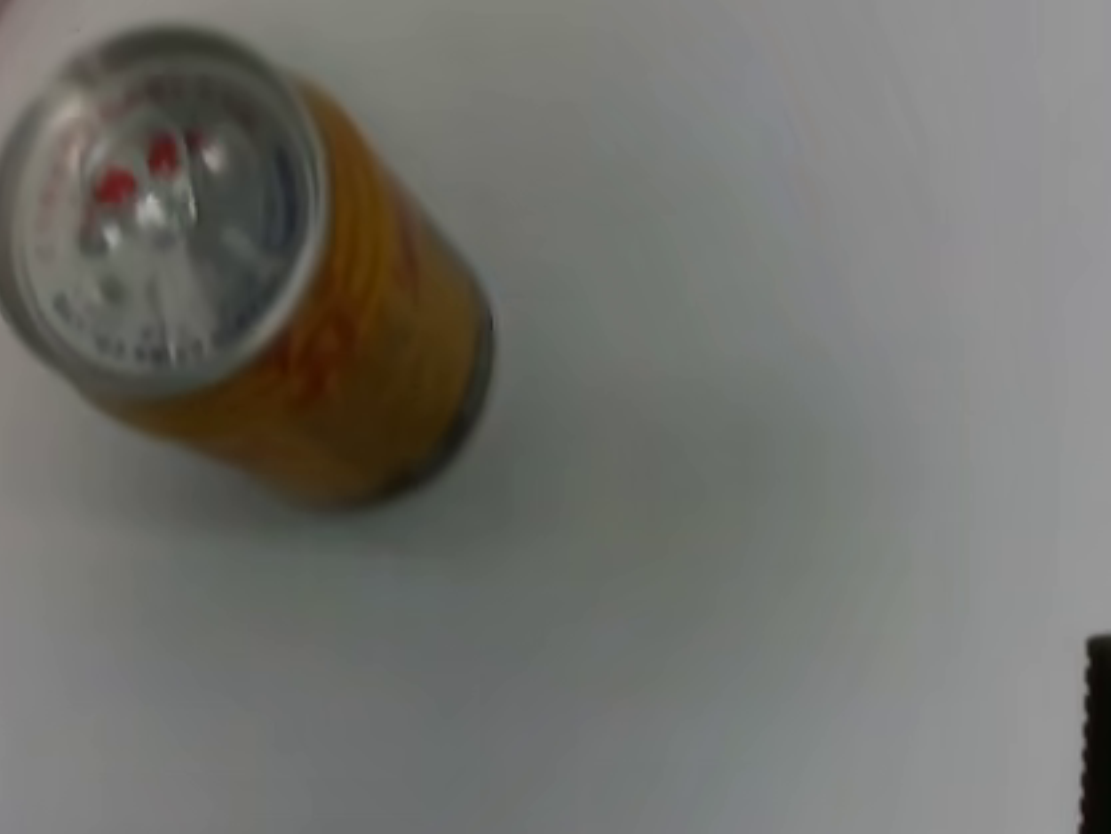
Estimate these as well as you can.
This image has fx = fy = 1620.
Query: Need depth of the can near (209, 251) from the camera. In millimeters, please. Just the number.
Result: 245
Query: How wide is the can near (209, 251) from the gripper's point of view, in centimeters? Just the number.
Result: 5.7
